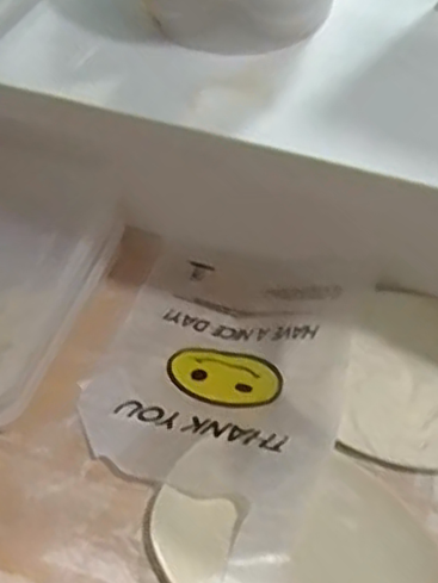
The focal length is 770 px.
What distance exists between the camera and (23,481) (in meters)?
0.58

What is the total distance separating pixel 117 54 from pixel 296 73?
0.11 metres

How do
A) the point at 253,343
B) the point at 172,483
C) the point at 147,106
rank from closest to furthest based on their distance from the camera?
the point at 147,106 → the point at 172,483 → the point at 253,343

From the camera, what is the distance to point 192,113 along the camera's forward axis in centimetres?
41.8

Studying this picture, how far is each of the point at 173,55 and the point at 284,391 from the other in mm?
263

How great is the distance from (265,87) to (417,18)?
10.7 cm

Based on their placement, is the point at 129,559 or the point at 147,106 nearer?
the point at 147,106

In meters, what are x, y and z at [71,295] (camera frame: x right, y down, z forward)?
(-0.113, 0.002, 0.591)

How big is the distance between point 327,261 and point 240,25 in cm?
25.8

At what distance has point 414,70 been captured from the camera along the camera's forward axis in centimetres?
42.7

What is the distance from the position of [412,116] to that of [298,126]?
64 millimetres

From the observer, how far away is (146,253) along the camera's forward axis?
26.70 inches

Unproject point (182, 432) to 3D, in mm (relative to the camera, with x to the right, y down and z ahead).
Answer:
(-27, 102, 574)

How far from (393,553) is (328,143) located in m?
0.29

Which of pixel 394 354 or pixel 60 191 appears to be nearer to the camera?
pixel 394 354

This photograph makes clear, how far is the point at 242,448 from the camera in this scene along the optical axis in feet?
1.82

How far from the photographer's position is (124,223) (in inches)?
26.48

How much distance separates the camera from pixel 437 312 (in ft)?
2.01

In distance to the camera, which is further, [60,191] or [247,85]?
[60,191]

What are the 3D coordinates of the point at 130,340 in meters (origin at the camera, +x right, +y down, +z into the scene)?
(-0.072, 0.039, 0.637)

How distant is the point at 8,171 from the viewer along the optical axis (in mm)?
668

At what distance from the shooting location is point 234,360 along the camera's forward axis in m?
0.61

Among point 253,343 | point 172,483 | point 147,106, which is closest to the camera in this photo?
point 147,106
